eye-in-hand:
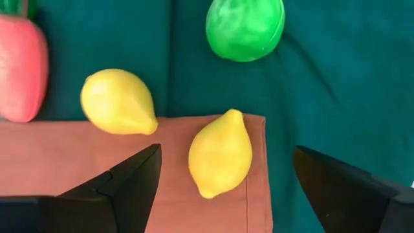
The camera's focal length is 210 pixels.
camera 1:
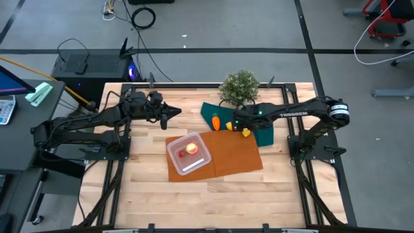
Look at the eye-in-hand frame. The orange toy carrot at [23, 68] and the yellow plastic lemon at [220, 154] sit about 14.5 centimeters from each other.
